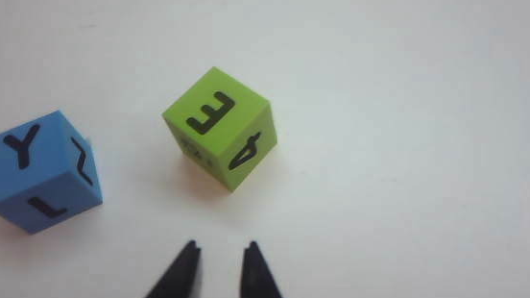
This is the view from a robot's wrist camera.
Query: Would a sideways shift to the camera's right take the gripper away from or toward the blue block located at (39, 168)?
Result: away from
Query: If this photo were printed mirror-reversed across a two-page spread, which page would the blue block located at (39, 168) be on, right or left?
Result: right
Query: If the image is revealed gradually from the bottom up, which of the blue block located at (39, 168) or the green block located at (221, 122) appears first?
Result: the blue block
